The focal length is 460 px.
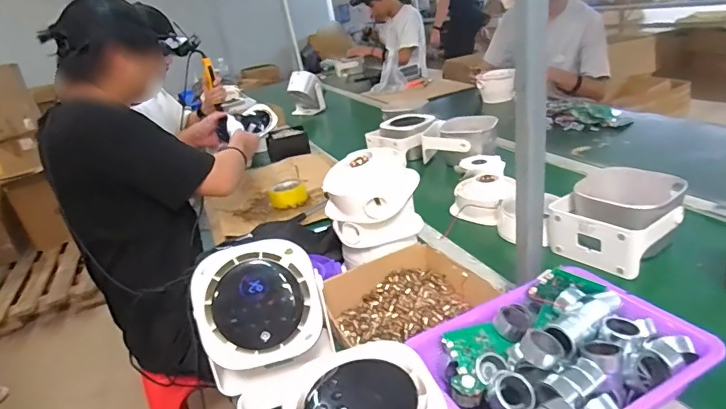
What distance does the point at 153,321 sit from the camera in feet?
3.456

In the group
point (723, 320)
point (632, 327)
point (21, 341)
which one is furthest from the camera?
point (21, 341)

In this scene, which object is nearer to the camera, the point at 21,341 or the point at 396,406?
the point at 396,406

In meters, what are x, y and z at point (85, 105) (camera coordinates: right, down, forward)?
(-0.560, -0.199, 0.928)

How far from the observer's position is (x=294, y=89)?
2.246 meters

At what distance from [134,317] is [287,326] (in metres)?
0.686

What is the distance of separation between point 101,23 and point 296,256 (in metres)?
0.896

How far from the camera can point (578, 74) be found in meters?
1.817

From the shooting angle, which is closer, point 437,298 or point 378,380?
point 378,380

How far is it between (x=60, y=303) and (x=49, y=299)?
0.228 feet

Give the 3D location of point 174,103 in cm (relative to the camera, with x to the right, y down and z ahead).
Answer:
(-78.7, -42.4, 192.5)

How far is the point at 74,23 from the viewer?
1041 mm

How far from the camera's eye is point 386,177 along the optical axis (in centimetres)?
70.2

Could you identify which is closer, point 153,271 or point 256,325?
point 256,325

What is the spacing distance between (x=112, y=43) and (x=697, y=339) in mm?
1272

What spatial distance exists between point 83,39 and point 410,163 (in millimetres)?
882

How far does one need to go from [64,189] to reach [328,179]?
0.611m

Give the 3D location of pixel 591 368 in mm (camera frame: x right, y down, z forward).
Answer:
(225, 161, 452)

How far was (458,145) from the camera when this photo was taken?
1230 mm

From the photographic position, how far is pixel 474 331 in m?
0.534

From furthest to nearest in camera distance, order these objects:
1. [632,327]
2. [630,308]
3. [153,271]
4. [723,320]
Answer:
1. [153,271]
2. [723,320]
3. [630,308]
4. [632,327]

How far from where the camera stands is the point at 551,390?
1.433 ft

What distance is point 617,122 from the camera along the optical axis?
1341 mm
